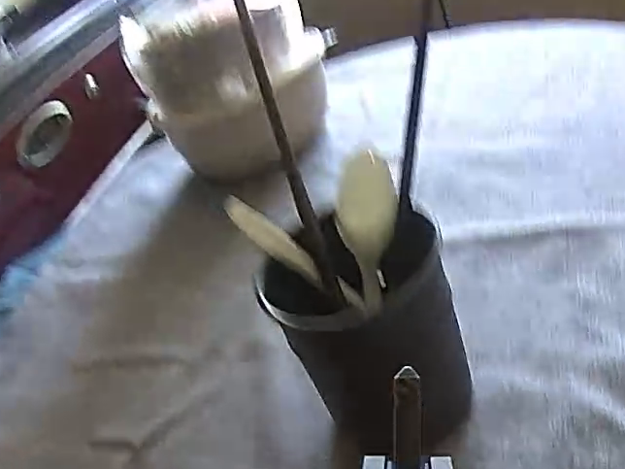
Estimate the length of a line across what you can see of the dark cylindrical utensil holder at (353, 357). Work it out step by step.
Actual span ~ 7.0 cm
Edges: (304, 369), (456, 316)
Span in pixels = sqrt((456 - 304)**2 + (369 - 316)**2) = 161 px
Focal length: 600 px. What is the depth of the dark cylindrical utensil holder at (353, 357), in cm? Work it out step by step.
Distance from the camera = focal length * actual span / span in pixels = 600 * 7.0 / 161 = 26.1 cm
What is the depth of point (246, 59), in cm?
46.2
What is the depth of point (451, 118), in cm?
52.4
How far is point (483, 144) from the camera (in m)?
0.479
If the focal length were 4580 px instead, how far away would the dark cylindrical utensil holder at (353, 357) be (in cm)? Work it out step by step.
Distance from the camera = focal length * actual span / span in pixels = 4580 * 7.0 / 161 = 199.1 cm
